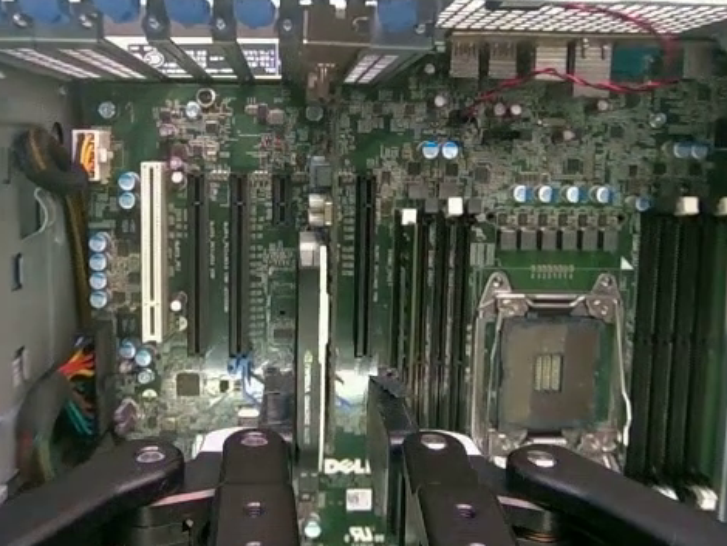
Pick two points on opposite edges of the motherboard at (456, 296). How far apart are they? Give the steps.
True size ~ 30.5 cm
Opposite edges: (114, 331), (718, 271)
Apparent size = sqrt((718 - 114)**2 + (331 - 271)**2) = 607 px
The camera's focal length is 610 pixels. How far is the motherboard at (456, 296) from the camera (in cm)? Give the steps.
Distance from the camera = focal length * true size / apparent size = 610 * 30.5 / 607 = 30.7 cm
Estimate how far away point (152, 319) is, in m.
0.29
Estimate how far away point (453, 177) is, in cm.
30.1
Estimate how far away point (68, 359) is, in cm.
26.6
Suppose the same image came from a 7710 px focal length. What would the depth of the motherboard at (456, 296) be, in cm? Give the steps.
Distance from the camera = focal length * true size / apparent size = 7710 * 30.5 / 607 = 387.4 cm
